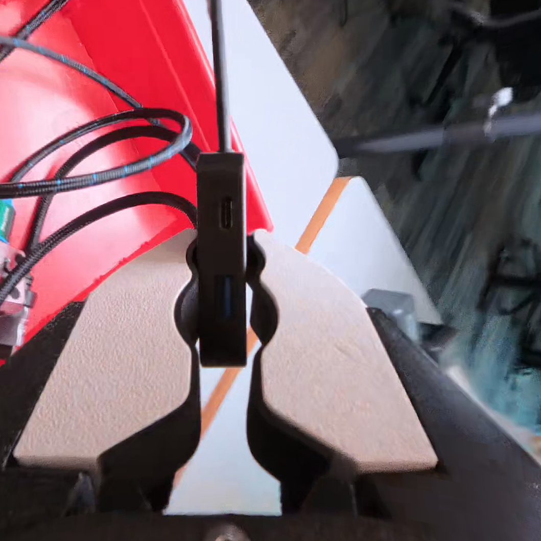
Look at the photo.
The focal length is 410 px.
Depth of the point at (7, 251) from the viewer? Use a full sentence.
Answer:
Judging by eye, the point at (7, 251) is 21.6 centimeters from the camera.
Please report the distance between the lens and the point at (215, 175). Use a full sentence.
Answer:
The estimated depth of the point at (215, 175) from the camera is 10.6 centimeters.
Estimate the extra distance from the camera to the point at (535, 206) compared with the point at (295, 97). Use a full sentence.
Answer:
The extra depth of the point at (535, 206) over the point at (295, 97) is 315.3 centimeters.
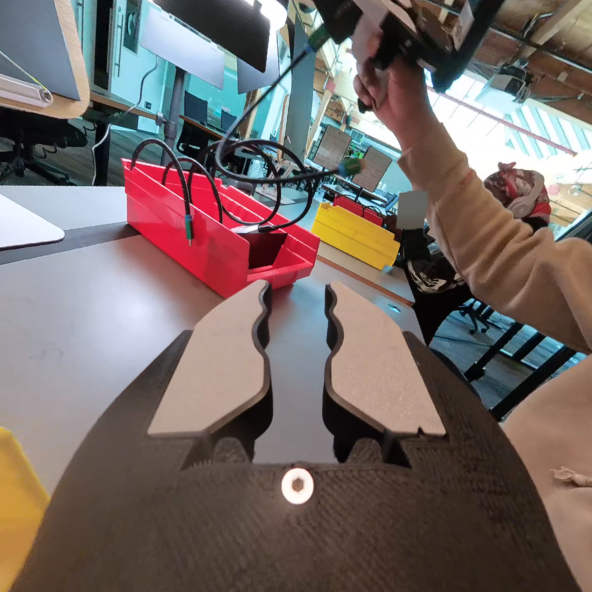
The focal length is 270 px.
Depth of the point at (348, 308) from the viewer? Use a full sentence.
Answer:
Judging by eye, the point at (348, 308) is 10.5 centimeters from the camera.
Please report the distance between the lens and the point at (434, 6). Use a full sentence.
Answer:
The estimated depth of the point at (434, 6) from the camera is 375.1 centimeters.
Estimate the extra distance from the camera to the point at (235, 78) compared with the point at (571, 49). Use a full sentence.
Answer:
The extra depth of the point at (235, 78) over the point at (571, 49) is 136.7 centimeters.
